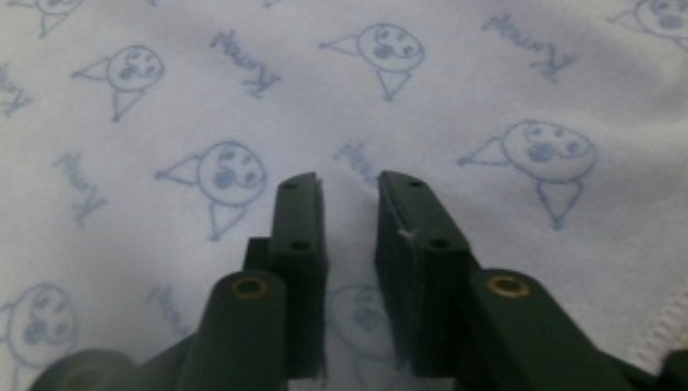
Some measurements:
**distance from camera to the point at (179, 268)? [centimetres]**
13.0cm

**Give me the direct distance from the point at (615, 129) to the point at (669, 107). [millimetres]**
15mm

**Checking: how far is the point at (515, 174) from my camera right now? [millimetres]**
135mm

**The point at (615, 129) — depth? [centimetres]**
13.9cm

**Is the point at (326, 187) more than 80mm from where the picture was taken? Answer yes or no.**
yes

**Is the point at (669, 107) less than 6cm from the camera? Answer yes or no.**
no

